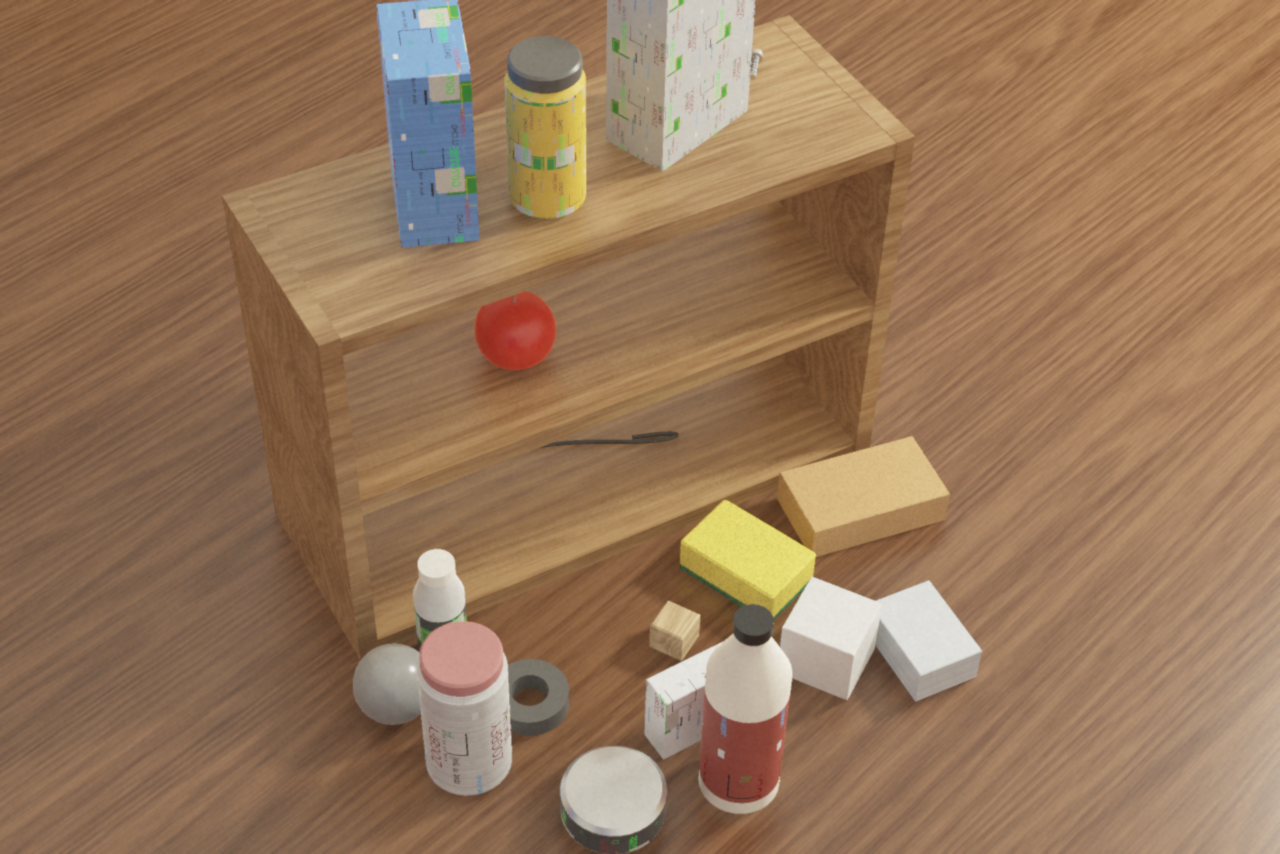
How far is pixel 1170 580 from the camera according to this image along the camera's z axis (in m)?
1.810

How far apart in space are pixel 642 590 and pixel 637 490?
0.345 ft

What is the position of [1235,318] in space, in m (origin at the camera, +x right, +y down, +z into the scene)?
(0.605, -0.110, 2.052)

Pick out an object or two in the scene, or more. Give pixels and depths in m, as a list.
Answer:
- sponge [746, 559]: 1.768 m
- jar [546, 127]: 1.494 m

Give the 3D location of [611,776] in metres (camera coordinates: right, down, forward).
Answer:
(-0.023, 0.279, 1.612)

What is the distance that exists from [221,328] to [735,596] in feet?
1.995

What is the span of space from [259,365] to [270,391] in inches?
0.94

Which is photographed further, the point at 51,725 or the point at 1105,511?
the point at 1105,511

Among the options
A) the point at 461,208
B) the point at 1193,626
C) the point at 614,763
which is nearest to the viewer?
the point at 461,208

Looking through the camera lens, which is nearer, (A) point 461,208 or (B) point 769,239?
(A) point 461,208

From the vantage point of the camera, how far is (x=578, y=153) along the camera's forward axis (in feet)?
5.014

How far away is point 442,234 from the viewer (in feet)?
5.038

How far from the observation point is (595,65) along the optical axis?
2331 mm

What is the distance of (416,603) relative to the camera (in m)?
1.665

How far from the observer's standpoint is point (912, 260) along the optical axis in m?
2.105

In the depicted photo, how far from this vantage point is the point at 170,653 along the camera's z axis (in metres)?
1.733

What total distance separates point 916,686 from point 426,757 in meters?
0.414

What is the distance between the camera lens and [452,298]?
4.924 ft
